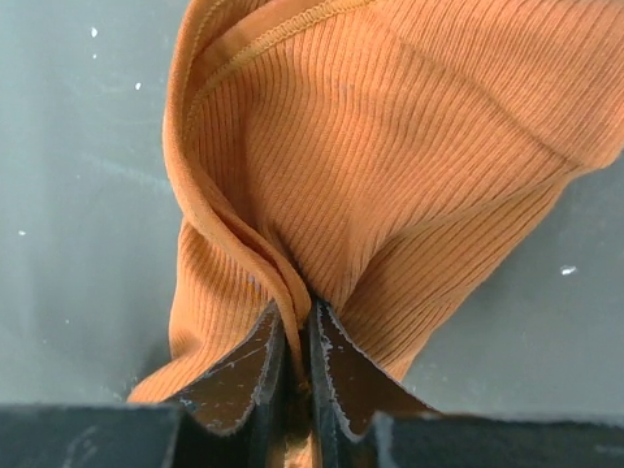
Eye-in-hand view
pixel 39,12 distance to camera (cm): 16.1
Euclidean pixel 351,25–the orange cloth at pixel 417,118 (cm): 2.6
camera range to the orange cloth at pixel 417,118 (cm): 11.5
